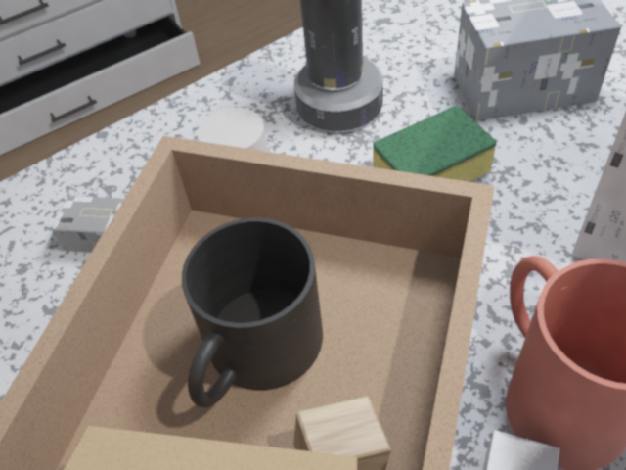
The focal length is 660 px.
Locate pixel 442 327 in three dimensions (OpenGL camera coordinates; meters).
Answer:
(0.095, -0.068, -0.484)

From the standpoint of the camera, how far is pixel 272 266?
0.488 metres

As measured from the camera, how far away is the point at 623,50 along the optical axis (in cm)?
67.3

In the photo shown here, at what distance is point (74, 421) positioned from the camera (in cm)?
45.0

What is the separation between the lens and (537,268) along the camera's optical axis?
1.309 ft

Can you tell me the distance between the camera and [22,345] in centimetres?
50.5

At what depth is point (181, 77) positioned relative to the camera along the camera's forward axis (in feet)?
6.327

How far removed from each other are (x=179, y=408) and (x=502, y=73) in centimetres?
38.9

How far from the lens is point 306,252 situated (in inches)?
17.07

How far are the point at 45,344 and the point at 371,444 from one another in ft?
0.690

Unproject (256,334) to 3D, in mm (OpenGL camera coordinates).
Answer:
(-34, -61, -404)

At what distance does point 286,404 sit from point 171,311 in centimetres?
12.0

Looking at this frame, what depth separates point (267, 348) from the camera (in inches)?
16.50

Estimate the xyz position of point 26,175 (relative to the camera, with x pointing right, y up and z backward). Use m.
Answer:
(-0.267, 0.055, -0.621)

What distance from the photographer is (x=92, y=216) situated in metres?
0.543

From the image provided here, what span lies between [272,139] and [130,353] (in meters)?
0.245

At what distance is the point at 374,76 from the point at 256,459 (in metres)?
0.384
